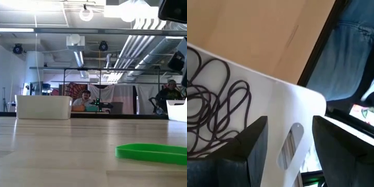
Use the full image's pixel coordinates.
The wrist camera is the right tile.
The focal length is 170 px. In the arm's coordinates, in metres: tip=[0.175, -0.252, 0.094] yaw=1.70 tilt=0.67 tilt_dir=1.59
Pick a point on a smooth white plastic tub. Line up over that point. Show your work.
Smooth white plastic tub: at (281, 98)
Going straight down, the gripper lands at: (227, 82)
Error right in the picture ≈ 0.061 m
Error up in the picture ≈ -0.031 m
Picture right, in the arm's axes = (cos(yaw), sin(yaw)) = (cos(1.70), sin(1.70)) = (-0.129, 0.992)
Picture up, in the arm's axes = (-sin(yaw), cos(yaw)) = (-0.992, -0.129)
Move = error right × picture right + error up × picture up = 0.061 × (-0.129, 0.992) + (-0.031) × (-0.992, -0.129) = (0.023, 0.065) m
New position = tip + move = (0.175, -0.252) + (0.023, 0.065) = (0.198, -0.187) m
Distance to move = √(0.023² + 0.065²) = 0.069 m
Lined up before moving (within 0.02 m)? 0.069 ≥ 0.02, so no
